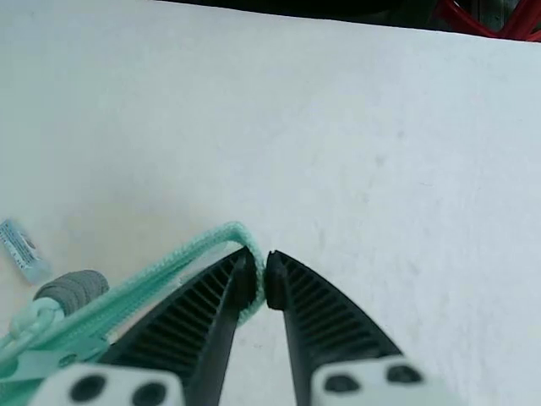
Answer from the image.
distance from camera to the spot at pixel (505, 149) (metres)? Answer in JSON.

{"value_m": 0.338}

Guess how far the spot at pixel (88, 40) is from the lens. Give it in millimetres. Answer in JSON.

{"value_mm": 397}

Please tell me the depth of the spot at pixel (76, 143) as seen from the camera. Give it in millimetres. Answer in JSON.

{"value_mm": 364}

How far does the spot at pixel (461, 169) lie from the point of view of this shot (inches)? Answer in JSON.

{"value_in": 13.1}

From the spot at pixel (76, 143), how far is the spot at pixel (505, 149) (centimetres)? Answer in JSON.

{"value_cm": 38.9}

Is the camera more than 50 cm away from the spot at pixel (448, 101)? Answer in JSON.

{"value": false}

